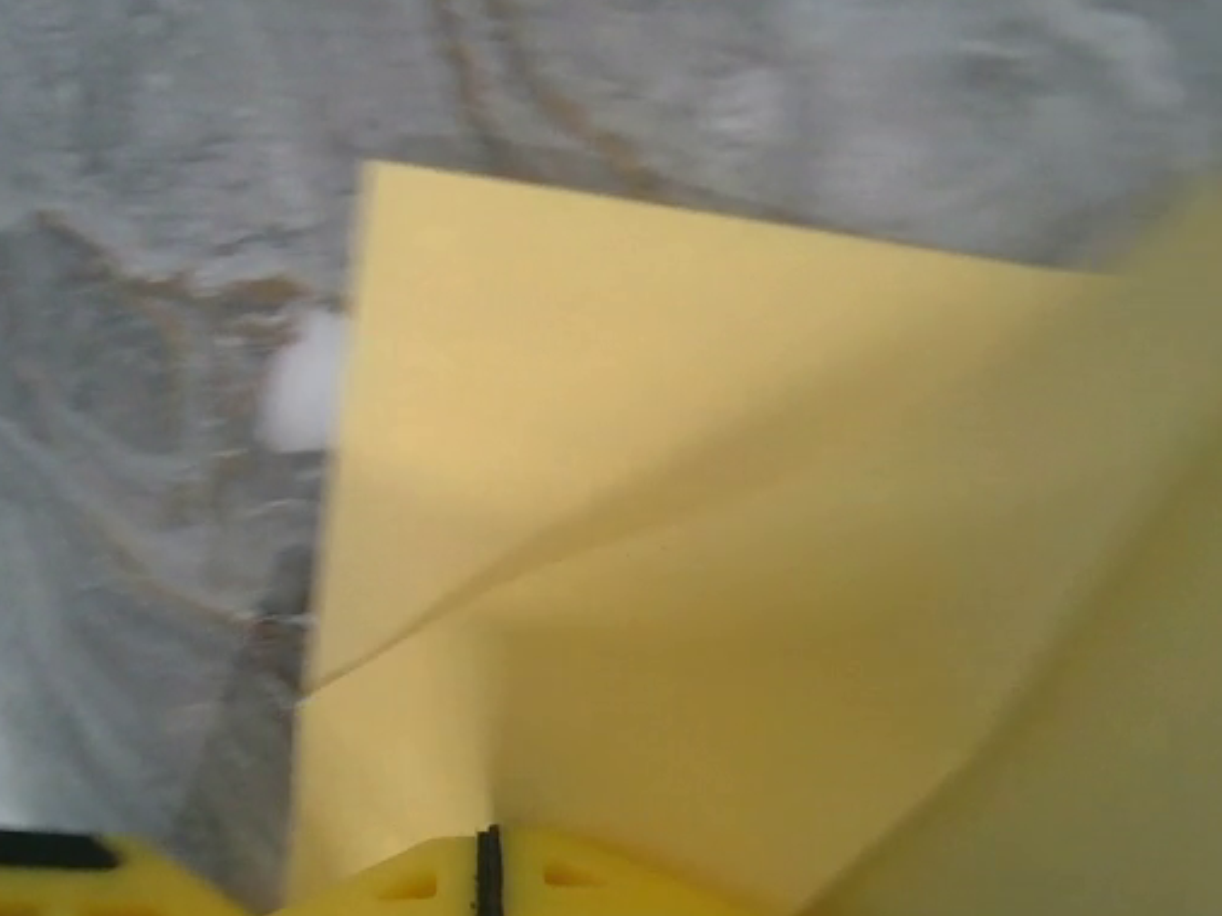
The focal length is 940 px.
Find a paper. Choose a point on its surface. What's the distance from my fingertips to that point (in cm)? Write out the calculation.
Where the fingertips would meet: pixel (488, 880), depth ≈ 9.3 cm
Paper: pixel (729, 517), depth ≈ 7.7 cm
Ahead = object depth − fingertip depth = 7.7 − 9.3 = -1.6 cm
Right of the fingertips ≈ 1.9 cm
Down from the fingertips ≈ -3.6 cm
Distance = √(ahead² + right² + down²) = √((-1.6)² + 1.9² + (-3.6)²) = 4.4 cm
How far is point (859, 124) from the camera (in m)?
0.066
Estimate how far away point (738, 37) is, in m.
0.070
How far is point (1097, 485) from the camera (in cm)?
6.0
